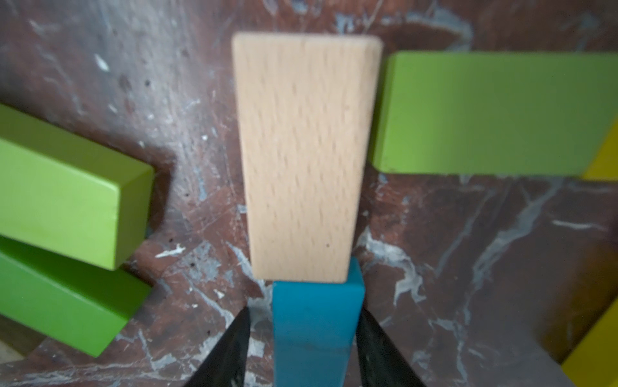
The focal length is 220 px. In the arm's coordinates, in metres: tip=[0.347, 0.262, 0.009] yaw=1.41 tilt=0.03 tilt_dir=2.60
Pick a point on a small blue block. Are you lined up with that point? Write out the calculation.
Small blue block: at (316, 311)
Going straight down, the gripper lands at: (303, 318)
Offset right in the image ≈ 0.005 m
Offset up in the image ≈ 0.022 m
Image right, in the arm's axes = (cos(yaw), sin(yaw)) = (cos(1.41), sin(1.41)) = (0.160, 0.987)
Image up, in the arm's axes = (-sin(yaw), cos(yaw)) = (-0.987, 0.160)
Move = offset right × image right + offset up × image up = 0.005 × (0.160, 0.987) + 0.022 × (-0.987, 0.160) = (-0.021, 0.008) m
Target = tip + move = (0.347, 0.262) + (-0.021, 0.008) = (0.326, 0.270) m
Length of the move = √((-0.021)² + 0.008²) = 0.022 m
Lined up (within 0.02 m)? 0.022 ≥ 0.02, so no
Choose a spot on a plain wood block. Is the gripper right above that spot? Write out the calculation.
Plain wood block: at (305, 78)
Going straight down, the gripper lands at: (303, 318)
Offset right in the image ≈ 0.000 m
Offset up in the image ≈ 0.087 m
Image right, in the arm's axes = (cos(yaw), sin(yaw)) = (cos(1.41), sin(1.41)) = (0.160, 0.987)
Image up, in the arm's axes = (-sin(yaw), cos(yaw)) = (-0.987, 0.160)
Move = offset right × image right + offset up × image up = 0.000 × (0.160, 0.987) + 0.087 × (-0.987, 0.160) = (-0.086, 0.014) m
Target = tip + move = (0.347, 0.262) + (-0.086, 0.014) = (0.261, 0.276) m
Length of the move = √((-0.086)² + 0.014²) = 0.087 m
Lined up (within 0.02 m)? 0.087 ≥ 0.02, so no
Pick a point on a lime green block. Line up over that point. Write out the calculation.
Lime green block: at (76, 190)
Going straight down, the gripper lands at: (303, 318)
Offset right in the image ≈ -0.059 m
Offset up in the image ≈ 0.062 m
Image right, in the arm's axes = (cos(yaw), sin(yaw)) = (cos(1.41), sin(1.41)) = (0.160, 0.987)
Image up, in the arm's axes = (-sin(yaw), cos(yaw)) = (-0.987, 0.160)
Move = offset right × image right + offset up × image up = -0.059 × (0.160, 0.987) + 0.062 × (-0.987, 0.160) = (-0.071, -0.048) m
Target = tip + move = (0.347, 0.262) + (-0.071, -0.048) = (0.276, 0.214) m
Length of the move = √((-0.071)² + (-0.048)²) = 0.086 m
Lined up to begin with (within 0.02 m)? 0.086 ≥ 0.02, so no
